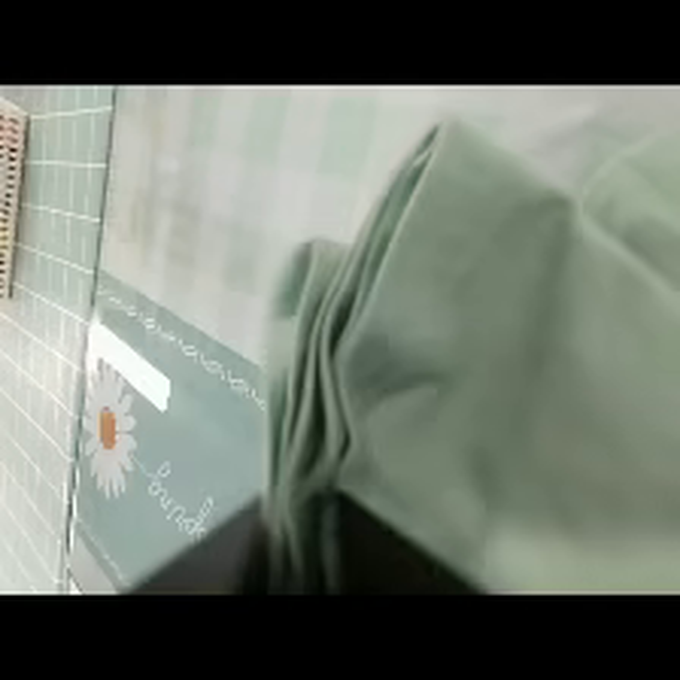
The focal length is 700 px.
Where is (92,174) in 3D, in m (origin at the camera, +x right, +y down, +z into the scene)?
(-0.189, -0.190, 0.651)

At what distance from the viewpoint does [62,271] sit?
2.401ft

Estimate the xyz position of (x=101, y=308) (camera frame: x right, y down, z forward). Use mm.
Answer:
(-180, -65, 647)

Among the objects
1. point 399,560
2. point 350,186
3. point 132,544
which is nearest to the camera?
point 399,560

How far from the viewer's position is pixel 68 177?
2.314 feet

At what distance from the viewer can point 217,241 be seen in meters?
0.469

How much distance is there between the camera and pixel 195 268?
1.622 ft

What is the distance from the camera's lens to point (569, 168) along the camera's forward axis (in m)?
0.258

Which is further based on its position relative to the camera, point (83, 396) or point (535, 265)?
point (83, 396)

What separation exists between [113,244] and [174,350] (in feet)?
0.495

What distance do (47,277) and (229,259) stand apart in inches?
15.50

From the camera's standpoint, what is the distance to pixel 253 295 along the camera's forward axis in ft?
1.424

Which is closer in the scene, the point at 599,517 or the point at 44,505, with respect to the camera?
the point at 599,517

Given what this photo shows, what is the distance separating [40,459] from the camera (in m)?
0.824

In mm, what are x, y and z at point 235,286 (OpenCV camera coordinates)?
(-39, -59, 453)

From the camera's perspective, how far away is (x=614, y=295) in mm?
252

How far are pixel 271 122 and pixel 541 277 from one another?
21.6 centimetres

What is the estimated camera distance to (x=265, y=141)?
0.417 meters

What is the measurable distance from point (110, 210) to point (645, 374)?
0.493 m

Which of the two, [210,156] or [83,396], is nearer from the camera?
[210,156]

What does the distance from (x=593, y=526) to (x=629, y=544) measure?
0.045 ft

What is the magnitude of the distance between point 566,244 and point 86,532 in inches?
23.24

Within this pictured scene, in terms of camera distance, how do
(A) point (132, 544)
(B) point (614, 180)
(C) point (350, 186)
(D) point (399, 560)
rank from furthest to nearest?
(A) point (132, 544) > (C) point (350, 186) > (B) point (614, 180) > (D) point (399, 560)
